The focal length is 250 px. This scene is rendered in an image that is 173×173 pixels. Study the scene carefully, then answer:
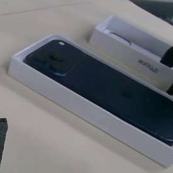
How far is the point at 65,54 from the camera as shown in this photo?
10.54 inches

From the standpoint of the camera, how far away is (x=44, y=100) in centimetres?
23.5

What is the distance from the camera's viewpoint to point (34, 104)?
0.225 meters

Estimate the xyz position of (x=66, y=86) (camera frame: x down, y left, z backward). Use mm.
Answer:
(1, 18, -226)

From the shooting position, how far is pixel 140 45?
431 mm

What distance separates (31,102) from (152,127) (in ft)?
0.362

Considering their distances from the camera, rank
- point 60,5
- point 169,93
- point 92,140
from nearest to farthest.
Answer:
1. point 92,140
2. point 169,93
3. point 60,5

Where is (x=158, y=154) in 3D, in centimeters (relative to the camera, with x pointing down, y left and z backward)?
(6.1, -6.3, -22.1)

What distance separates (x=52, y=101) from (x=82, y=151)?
0.059 meters

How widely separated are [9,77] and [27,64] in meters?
0.026

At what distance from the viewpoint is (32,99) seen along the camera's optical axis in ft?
0.752

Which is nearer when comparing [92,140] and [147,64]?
[92,140]

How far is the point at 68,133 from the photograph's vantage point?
21.3 cm

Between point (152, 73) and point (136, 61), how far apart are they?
28mm

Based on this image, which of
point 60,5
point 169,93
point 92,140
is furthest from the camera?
point 60,5

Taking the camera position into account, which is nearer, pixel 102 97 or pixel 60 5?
pixel 102 97

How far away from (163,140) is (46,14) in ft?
0.917

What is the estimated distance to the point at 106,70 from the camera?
0.913 ft

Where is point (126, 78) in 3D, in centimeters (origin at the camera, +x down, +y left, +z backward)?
(-0.8, -4.3, -28.3)

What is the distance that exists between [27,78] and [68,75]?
0.039m

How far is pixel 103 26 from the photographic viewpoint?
40.2 centimetres

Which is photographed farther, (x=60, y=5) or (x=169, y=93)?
(x=60, y=5)

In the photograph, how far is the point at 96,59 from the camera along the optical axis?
0.958 ft
